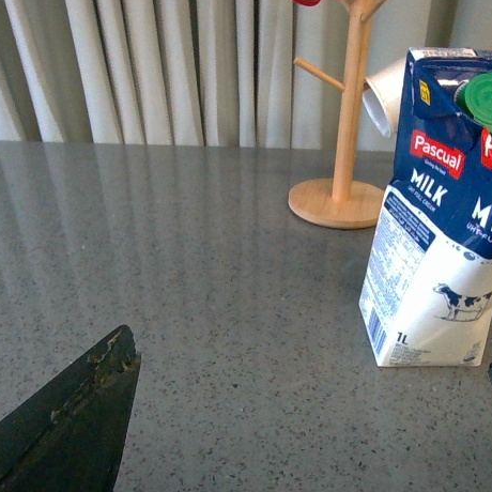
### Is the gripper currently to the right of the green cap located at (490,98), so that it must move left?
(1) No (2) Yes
1

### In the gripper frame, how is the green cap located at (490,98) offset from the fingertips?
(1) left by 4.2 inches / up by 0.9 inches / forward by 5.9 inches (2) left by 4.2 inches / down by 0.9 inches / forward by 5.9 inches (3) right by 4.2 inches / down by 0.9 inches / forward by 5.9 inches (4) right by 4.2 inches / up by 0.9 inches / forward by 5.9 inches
4

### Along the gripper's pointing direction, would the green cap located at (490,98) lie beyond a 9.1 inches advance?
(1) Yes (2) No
2

